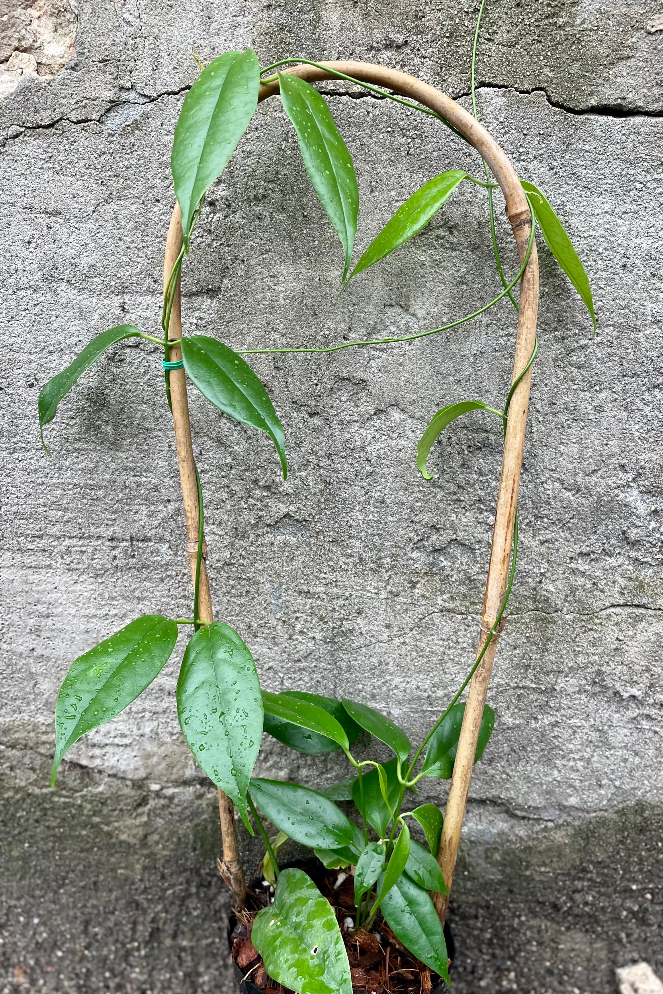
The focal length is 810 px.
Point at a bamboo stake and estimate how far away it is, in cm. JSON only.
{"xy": [511, 437], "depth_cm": 50.0}
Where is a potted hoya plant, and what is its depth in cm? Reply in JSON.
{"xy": [220, 679], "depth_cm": 46.8}
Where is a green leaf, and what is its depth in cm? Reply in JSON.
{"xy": [221, 709], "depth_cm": 45.8}
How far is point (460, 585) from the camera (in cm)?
63.4
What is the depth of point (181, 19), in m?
0.565
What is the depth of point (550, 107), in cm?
56.1
